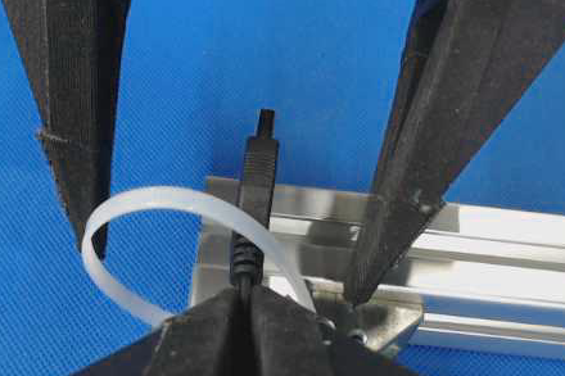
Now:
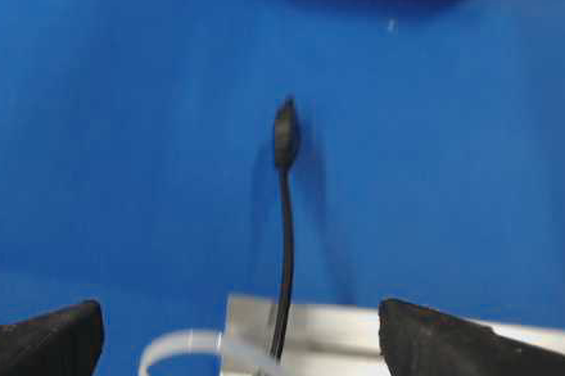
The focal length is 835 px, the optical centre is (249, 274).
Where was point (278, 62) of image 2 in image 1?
out of view
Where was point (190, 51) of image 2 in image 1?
out of view
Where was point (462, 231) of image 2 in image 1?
hidden
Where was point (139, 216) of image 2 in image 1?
hidden
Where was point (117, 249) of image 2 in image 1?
hidden
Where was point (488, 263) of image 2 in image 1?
[521, 151]
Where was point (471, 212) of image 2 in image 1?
hidden
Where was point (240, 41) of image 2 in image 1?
out of view
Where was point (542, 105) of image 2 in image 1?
out of view
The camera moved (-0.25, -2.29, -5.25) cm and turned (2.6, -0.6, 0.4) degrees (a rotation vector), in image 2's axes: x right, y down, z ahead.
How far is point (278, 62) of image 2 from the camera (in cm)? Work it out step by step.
Match in image 1: out of view, so can't triangulate
Depth ≈ 36.4 cm
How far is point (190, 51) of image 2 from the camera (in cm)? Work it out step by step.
Match in image 1: out of view, so can't triangulate
Depth ≈ 36.4 cm
